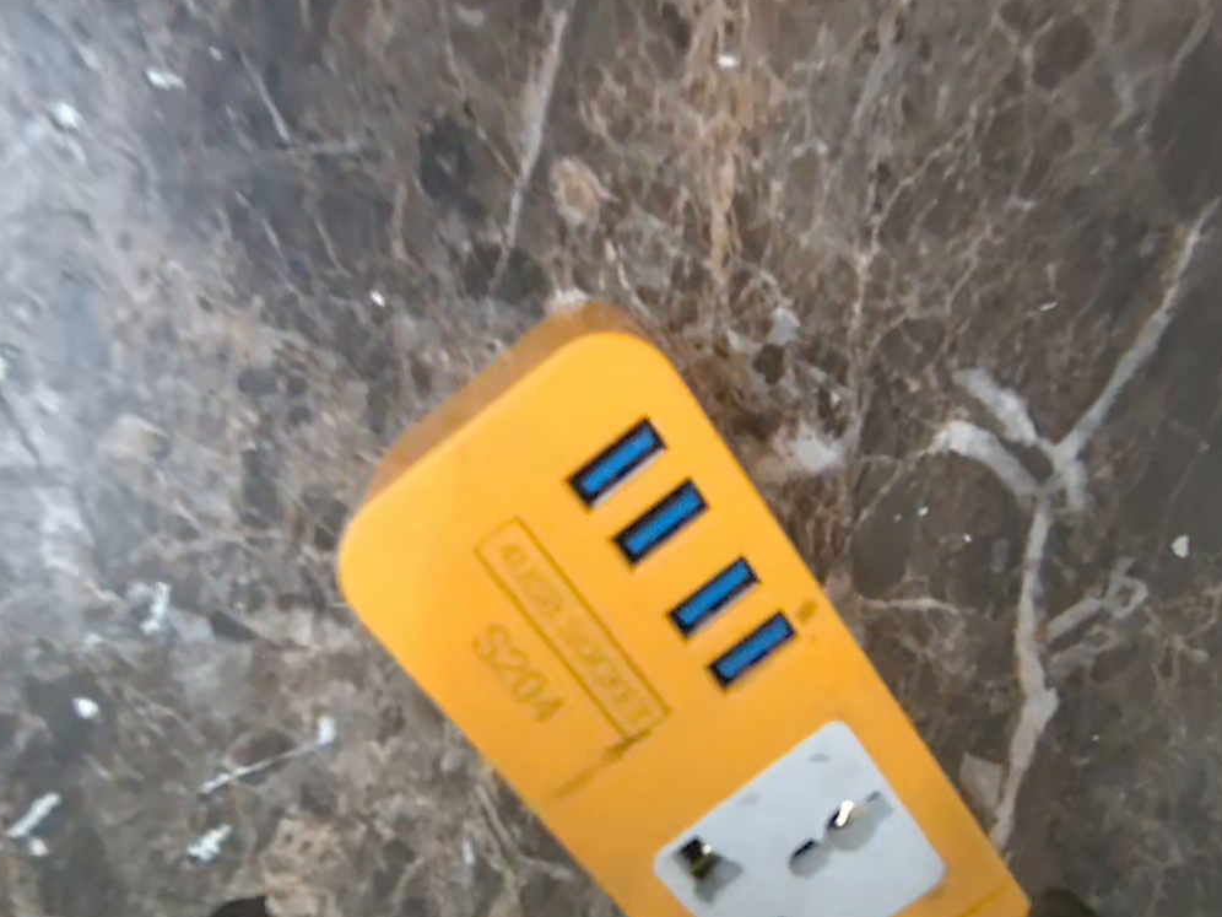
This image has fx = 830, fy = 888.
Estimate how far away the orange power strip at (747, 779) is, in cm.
11.5
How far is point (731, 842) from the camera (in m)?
0.12
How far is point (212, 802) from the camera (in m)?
0.14
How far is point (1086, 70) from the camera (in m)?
0.13
